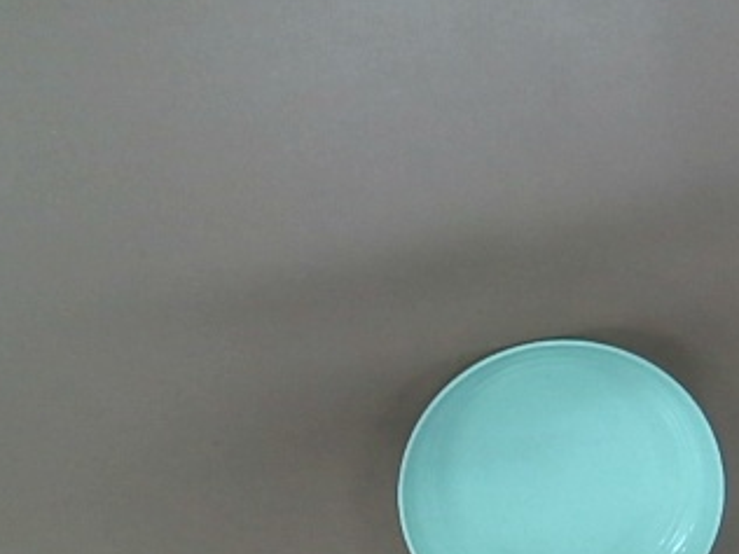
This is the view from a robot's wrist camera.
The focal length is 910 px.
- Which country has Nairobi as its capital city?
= Nairobi is the capital city of Kenya.
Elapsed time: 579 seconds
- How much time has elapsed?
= The elapsed time is 579 seconds.
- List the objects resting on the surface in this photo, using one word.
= Plate
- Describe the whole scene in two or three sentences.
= A round, turquoise plate with a pale rim sits on a plain grey surface. It is partly cut off by the edge of the photo, and the rest of the surface is empty.
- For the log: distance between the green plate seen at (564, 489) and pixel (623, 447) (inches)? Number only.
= 1.8
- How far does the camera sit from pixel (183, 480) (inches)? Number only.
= 23.3
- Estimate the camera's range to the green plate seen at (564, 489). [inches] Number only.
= 21.9
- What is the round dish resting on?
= The round dish is resting on a plain grey surface.
